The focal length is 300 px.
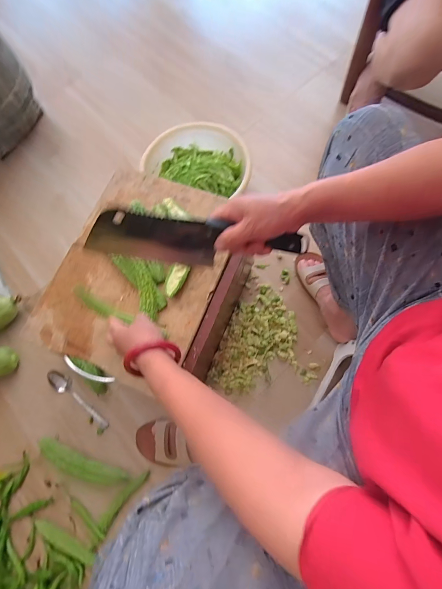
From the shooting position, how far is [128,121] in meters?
0.974

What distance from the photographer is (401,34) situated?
528mm

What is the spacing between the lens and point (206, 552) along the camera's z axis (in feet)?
0.901

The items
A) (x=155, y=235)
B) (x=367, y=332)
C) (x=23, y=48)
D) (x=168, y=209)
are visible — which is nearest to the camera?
(x=155, y=235)

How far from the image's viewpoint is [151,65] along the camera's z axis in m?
1.031

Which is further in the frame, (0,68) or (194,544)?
(0,68)

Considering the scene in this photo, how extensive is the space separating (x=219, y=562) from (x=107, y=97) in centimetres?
123.0

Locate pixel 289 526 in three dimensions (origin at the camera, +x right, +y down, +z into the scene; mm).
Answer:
(56, 190, 245)

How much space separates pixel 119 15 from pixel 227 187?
2.973 ft

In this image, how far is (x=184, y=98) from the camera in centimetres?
101.6

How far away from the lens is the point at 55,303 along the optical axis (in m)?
0.546

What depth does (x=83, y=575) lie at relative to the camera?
1.973ft

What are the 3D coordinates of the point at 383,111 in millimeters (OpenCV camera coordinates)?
(219, -246, 403)

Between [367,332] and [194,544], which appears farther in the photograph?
[367,332]

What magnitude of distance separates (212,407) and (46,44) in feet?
4.760

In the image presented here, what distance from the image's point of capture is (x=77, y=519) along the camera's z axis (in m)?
0.648

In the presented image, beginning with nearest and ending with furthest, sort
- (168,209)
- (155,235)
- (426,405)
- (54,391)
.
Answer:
(426,405), (155,235), (168,209), (54,391)

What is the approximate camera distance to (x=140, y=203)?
1.964 ft

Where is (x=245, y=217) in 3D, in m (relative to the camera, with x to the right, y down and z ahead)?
(0.028, -0.090, 0.351)

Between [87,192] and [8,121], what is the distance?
287mm

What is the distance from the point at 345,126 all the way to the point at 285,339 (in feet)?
1.510

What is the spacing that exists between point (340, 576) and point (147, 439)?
540mm

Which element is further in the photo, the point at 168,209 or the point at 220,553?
the point at 168,209
